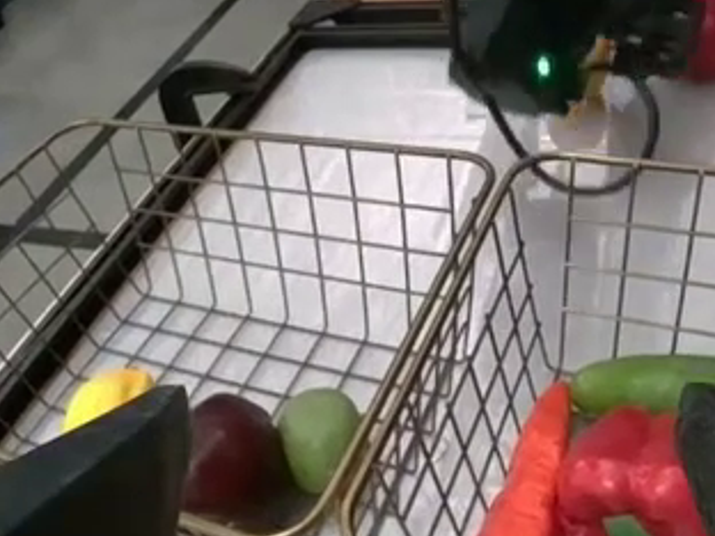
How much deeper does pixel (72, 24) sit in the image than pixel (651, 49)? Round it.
around 2.94 meters
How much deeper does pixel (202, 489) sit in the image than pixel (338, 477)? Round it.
around 0.10 meters
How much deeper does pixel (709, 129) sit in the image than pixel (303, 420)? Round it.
around 0.19 meters
